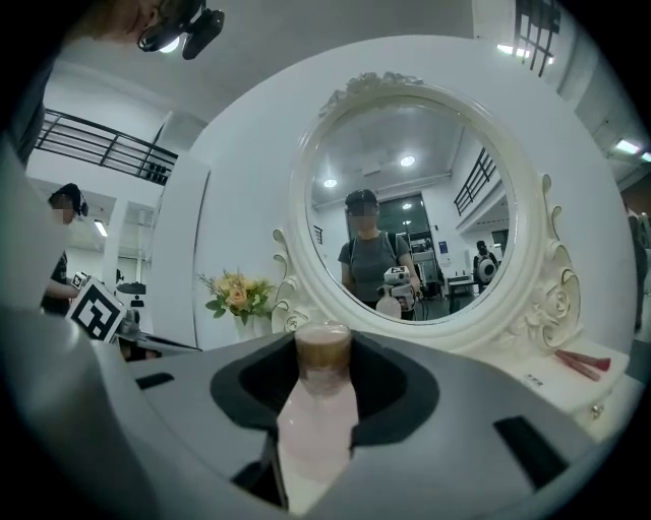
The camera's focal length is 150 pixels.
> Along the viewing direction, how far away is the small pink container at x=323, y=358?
9 centimeters
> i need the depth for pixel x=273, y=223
43 centimeters
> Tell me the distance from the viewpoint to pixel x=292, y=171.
37 centimeters
